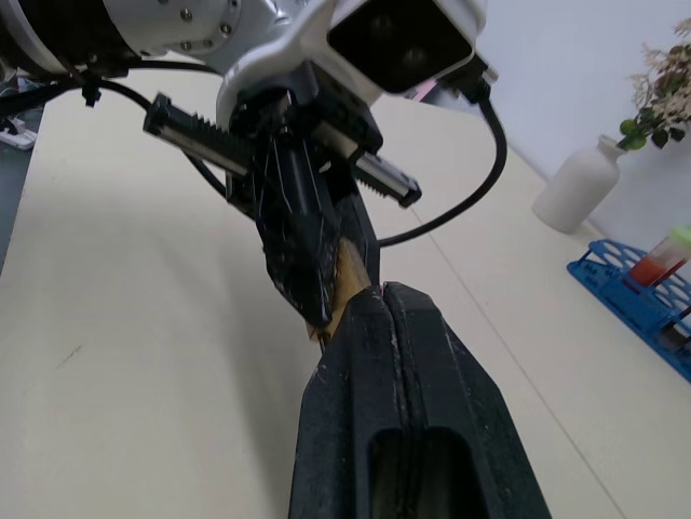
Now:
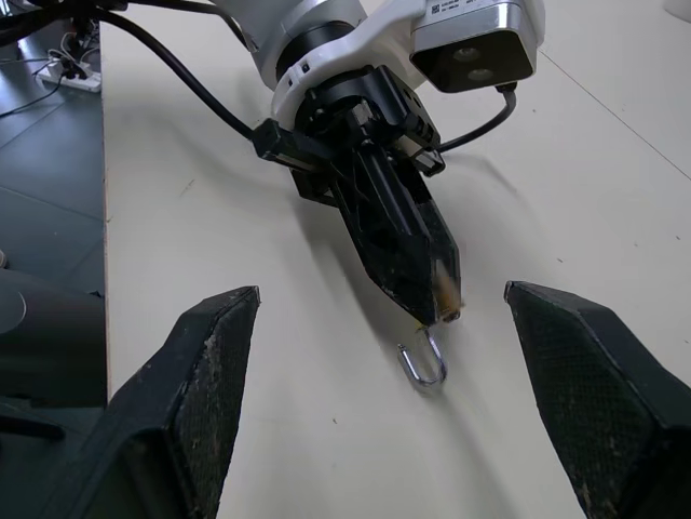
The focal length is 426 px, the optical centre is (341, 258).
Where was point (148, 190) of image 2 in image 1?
[37, 345]
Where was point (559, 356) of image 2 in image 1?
on the gripper
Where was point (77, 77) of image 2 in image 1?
[6, 131]
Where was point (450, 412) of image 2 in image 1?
out of view
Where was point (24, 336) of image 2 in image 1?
out of view
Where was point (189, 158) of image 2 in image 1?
[90, 313]
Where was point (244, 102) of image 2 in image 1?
[159, 257]
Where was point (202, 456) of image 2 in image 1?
on the gripper
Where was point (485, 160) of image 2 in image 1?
hidden
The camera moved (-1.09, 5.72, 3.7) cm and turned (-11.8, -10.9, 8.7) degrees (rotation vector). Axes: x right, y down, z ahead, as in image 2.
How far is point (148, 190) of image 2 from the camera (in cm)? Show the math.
Match in image 1: (37, 345)
Lens distortion: small
With the camera's turn undone = (37, 345) rotated by (11.8, 10.9, -8.7) degrees = (160, 285)
Disparity in y = 285 − 190 = 95 px
Pixels from centre = 285 − 258 = 27 px
Depth = (focal length × move down − pixels from centre × move ahead) ÷ disparity = (426 × 5.72 − 27 × 3.7) ÷ 95 = (2436.72 − 99.9) ÷ 95 = 2336.82 ÷ 95 = 24.6 cm
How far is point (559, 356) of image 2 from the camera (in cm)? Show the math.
Match in image 1: it moves with the camera, so can't triangulate
Estimated depth ≈ 8.0 cm
